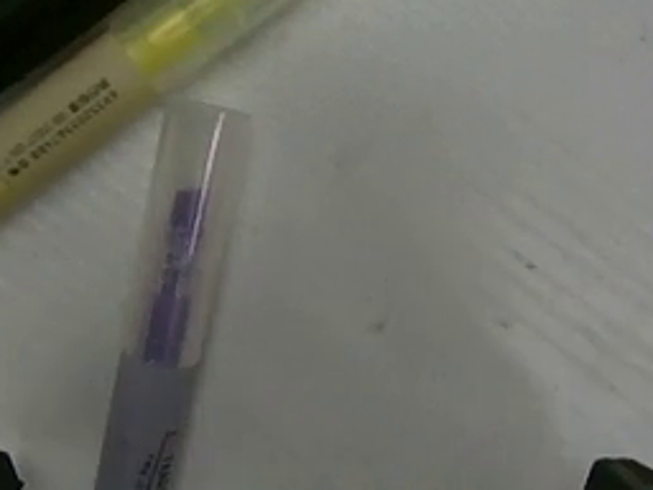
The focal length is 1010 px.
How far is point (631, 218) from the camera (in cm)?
15.6
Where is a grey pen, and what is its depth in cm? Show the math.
Position in the image: (197, 177)
Endpoints: (102, 455), (177, 470)
Span in pixels = √((177 − 102)² + (470 − 455)²) = 76 px
Actual span ≈ 1.2 cm
Distance from the camera = focal length × actual span ÷ span in pixels = 1010 × 1.2 ÷ 76 = 15.9 cm
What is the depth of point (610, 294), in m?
0.159
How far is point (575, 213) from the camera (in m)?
0.155
